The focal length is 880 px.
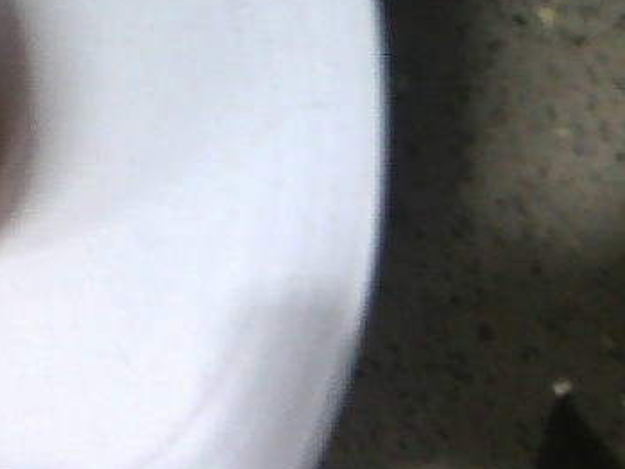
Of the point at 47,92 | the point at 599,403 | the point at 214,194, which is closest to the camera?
the point at 599,403

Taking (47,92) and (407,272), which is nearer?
(407,272)

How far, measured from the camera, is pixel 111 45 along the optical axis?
0.184 m

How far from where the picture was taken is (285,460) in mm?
147

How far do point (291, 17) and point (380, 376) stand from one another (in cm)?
6.6

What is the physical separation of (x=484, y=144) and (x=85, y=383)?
102 mm

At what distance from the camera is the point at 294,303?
15.7 centimetres

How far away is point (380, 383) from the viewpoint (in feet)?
0.531

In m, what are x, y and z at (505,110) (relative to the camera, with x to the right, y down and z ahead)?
(0.032, -0.020, 0.149)

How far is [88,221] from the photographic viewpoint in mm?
191

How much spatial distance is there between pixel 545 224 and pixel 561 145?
0.013 metres

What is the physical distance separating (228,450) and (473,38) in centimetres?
8.6

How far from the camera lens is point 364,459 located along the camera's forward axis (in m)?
0.164

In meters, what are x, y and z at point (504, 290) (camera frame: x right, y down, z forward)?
(0.032, 0.010, 0.150)

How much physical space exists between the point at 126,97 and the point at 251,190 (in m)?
0.037

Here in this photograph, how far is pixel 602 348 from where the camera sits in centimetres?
14.3

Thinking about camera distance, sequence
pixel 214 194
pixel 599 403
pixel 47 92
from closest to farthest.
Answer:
1. pixel 599 403
2. pixel 214 194
3. pixel 47 92

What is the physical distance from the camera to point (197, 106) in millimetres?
173

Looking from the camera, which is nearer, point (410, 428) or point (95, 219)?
point (410, 428)

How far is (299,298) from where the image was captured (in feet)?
0.510

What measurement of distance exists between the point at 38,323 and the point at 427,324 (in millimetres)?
94

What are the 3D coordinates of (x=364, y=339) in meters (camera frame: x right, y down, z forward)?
(0.010, 0.019, 0.163)

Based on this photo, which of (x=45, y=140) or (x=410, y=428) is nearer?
(x=410, y=428)
